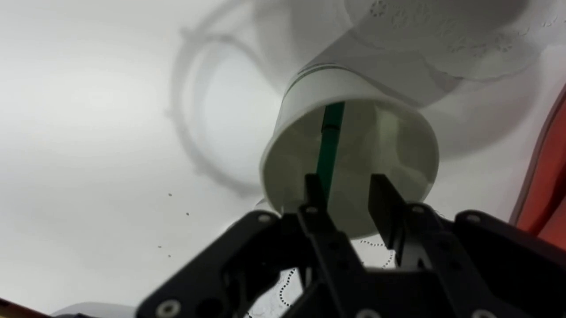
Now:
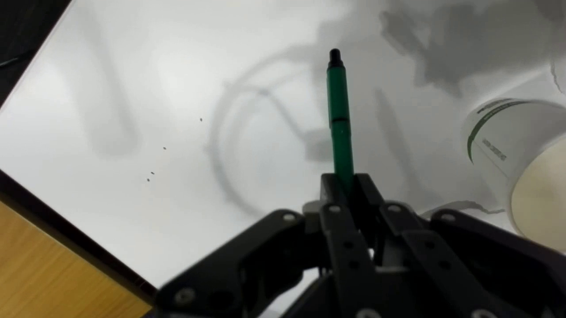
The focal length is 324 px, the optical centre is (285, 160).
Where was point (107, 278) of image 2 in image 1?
out of view
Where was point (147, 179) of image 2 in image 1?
out of view
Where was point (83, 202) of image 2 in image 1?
out of view
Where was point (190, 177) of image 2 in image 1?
[2, 196]
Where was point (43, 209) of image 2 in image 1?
out of view
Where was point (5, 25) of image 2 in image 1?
out of view
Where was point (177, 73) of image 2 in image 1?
out of view
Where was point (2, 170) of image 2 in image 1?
out of view
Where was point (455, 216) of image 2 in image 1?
on the gripper
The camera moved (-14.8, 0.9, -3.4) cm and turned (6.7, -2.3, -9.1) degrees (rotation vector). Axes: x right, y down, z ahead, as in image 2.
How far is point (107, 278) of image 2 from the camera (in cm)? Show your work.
Match in image 1: out of view, so can't triangulate
Depth by eye ≈ 38.8 cm
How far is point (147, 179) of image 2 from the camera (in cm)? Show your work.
Match in image 1: out of view, so can't triangulate
Depth by eye ≈ 33.3 cm
